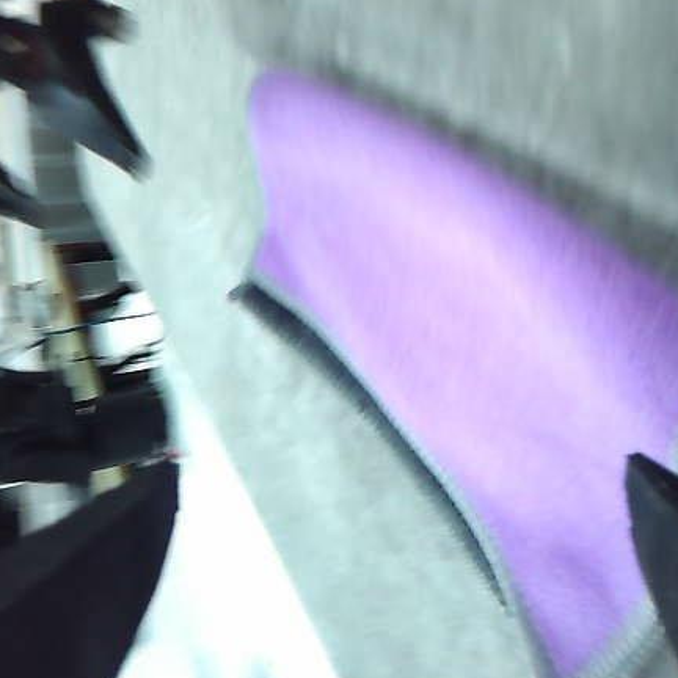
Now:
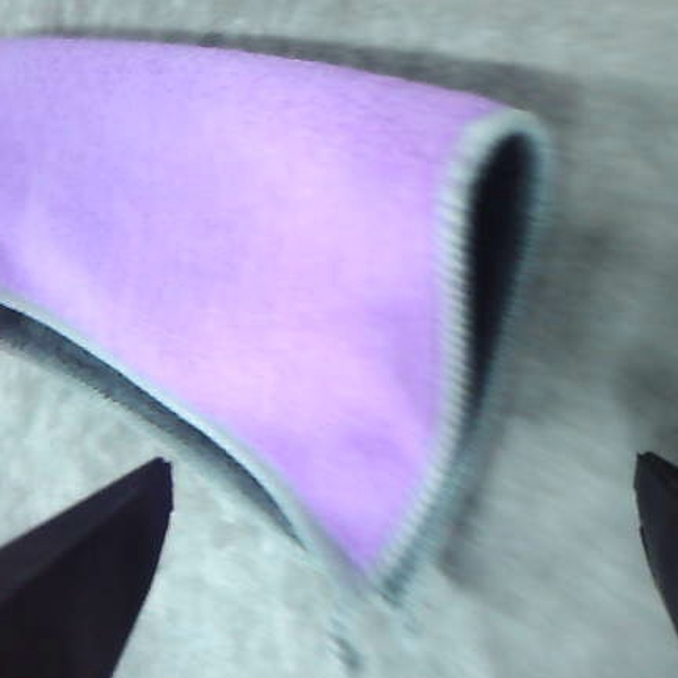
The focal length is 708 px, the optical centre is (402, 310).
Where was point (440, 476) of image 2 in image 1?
[639, 636]
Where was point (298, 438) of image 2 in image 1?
[519, 526]
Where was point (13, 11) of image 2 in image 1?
[291, 30]
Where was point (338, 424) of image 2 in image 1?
[555, 535]
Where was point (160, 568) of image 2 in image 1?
[395, 550]
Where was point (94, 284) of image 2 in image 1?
[355, 314]
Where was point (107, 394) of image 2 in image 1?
[361, 407]
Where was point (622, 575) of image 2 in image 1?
out of view
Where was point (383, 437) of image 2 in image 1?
[595, 573]
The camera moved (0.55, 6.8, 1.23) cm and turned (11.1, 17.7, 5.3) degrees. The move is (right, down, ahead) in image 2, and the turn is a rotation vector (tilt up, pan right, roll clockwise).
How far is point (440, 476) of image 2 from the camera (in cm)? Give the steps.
Same point in image 1: (639, 636)
Lens distortion: small
Without the rotation = (639, 636) rotated by (-11.1, -17.7, -5.3) degrees = (461, 778)
Disparity in y = 778 - 476 = 302 px
Pixels from centre = 778 - 310 = 468 px
Depth = (focal length · move down - pixels from centre · move ahead) / disparity = (708 · 6.8 - 468 · 1.23) / 302 = (4814.4 - 575.64) / 302 = 4238.76 / 302 = 14.0 cm
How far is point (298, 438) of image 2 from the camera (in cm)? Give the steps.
Same point in image 1: (519, 526)
Lens distortion: small
Without the rotation = (519, 526) rotated by (-11.1, -17.7, -5.3) degrees = (326, 683)
Disparity in y = 683 - 438 = 245 px
Pixels from centre = 683 - 310 = 373 px
Depth = (focal length · move down - pixels from centre · move ahead) / disparity = (708 · 6.8 - 373 · 1.23) / 245 = (4814.4 - 458.79) / 245 = 4355.61 / 245 = 17.8 cm
